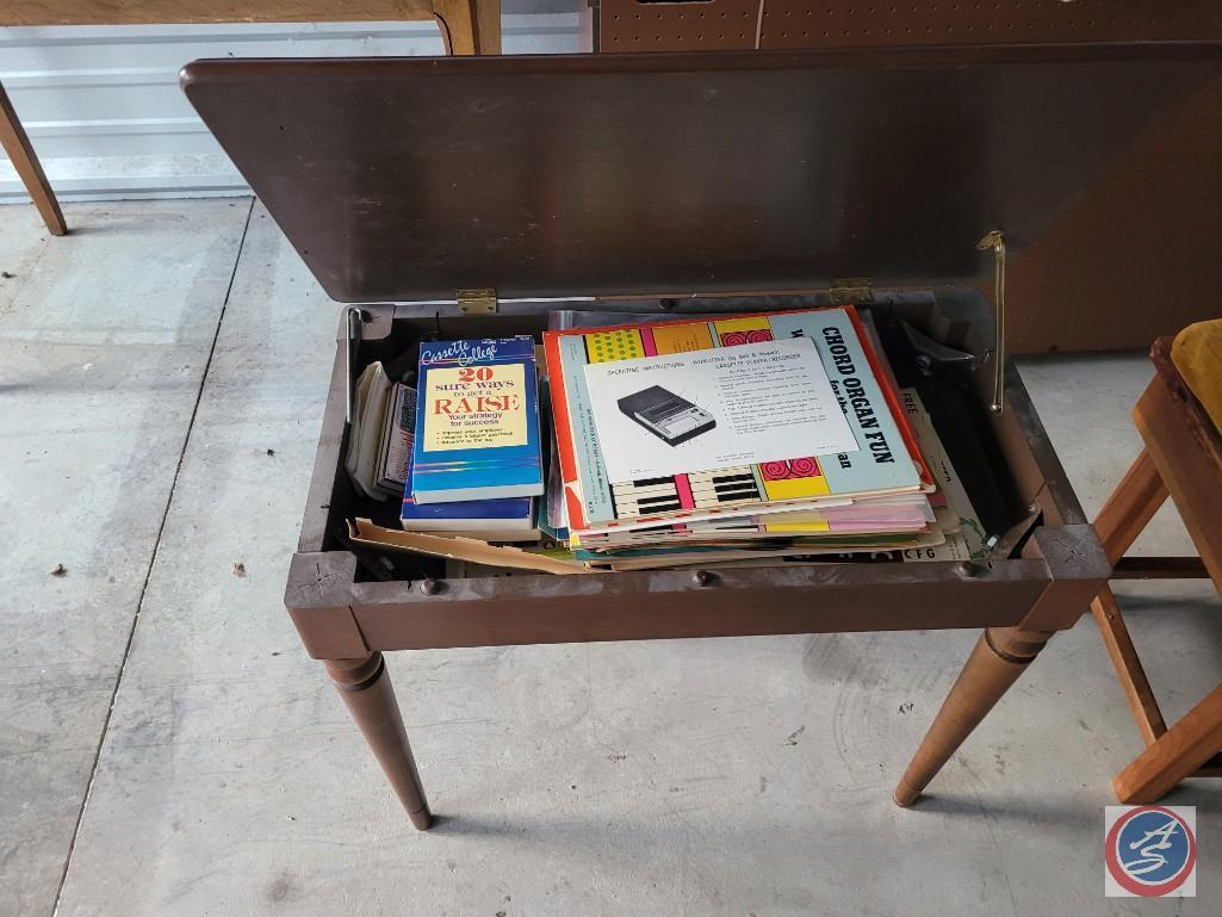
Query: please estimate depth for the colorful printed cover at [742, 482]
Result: 969 mm.
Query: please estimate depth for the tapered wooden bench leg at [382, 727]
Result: 1113 mm.
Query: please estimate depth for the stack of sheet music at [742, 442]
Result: 997 mm.
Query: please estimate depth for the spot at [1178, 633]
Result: 1507 mm.
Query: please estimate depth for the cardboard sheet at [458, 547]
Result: 969 mm.
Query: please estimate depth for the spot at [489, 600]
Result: 929 mm.
